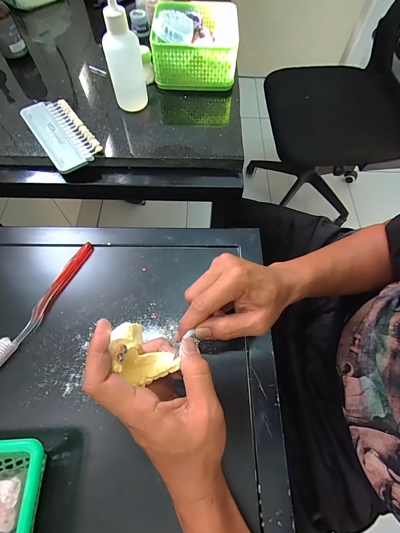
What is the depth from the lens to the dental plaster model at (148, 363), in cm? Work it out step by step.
Edges: (111, 332), (164, 377)
Real span parallel to the image plane ≈ 5.9 cm
Span in pixels = √((164 - 111)² + (377 - 332)²) = 70 px
Focal length ≈ 270 px
Depth = focal length · real span / span in pixels = 270 · 5.9 / 70 = 22.8 cm
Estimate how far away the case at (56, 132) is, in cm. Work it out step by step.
Edges: (41, 101), (84, 165)
Real span parallel to the image plane ≈ 11.2 cm
Span in pixels = √((84 - 41)² + (165 - 101)²) = 77 px
Depth = focal length · real span / span in pixels = 270 · 11.2 / 77 = 39.3 cm
